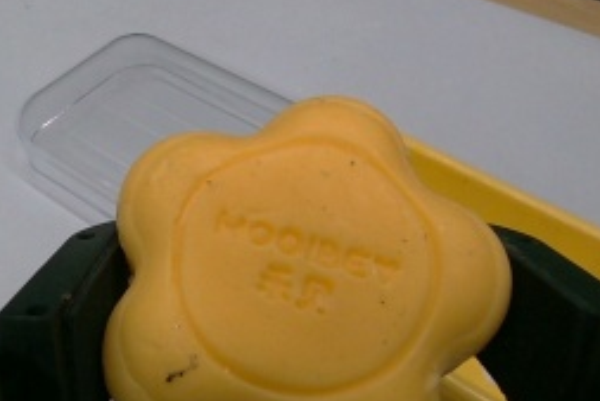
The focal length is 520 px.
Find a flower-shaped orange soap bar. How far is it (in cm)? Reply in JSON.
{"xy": [318, 293], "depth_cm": 6.4}
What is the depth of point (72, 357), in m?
0.067
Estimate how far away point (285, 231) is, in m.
0.066
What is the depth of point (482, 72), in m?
0.297
